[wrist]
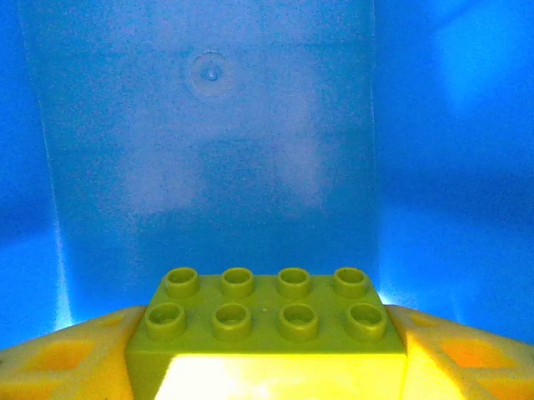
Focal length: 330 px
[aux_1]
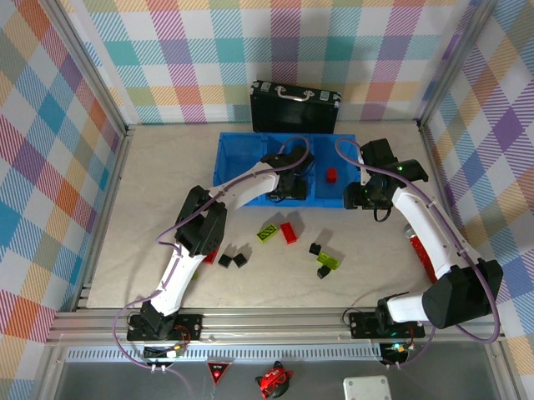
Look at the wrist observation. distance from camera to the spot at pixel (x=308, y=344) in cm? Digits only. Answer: 7.4
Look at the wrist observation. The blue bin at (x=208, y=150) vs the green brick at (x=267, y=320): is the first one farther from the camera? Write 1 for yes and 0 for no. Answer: 1
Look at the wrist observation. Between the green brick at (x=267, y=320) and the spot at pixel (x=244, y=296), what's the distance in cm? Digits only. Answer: 1.1
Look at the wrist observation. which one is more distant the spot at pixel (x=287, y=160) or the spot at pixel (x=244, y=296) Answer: spot at pixel (x=287, y=160)
